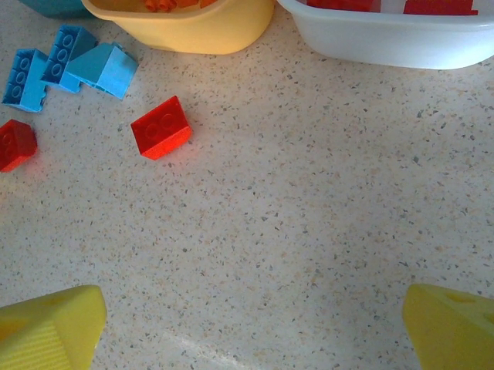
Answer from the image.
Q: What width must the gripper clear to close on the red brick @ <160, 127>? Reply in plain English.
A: The red brick @ <160, 127> has a width of 0.047 m.
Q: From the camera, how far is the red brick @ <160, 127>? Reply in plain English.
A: The distance from the camera to the red brick @ <160, 127> comes out to 0.246 m.
